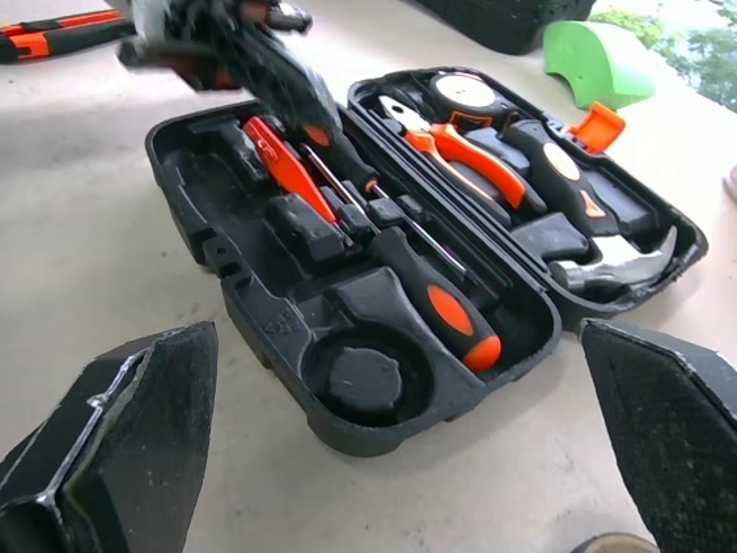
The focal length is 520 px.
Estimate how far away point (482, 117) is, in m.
0.358
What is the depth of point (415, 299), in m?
0.255
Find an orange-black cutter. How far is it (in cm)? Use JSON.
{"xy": [51, 34], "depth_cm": 38.4}
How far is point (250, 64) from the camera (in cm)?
25.0
